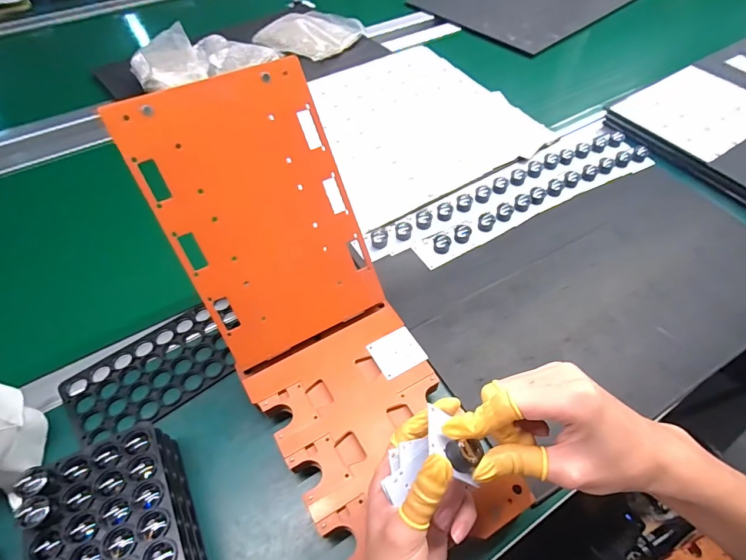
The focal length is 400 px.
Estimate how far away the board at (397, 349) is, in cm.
40.7
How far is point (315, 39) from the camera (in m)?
0.794
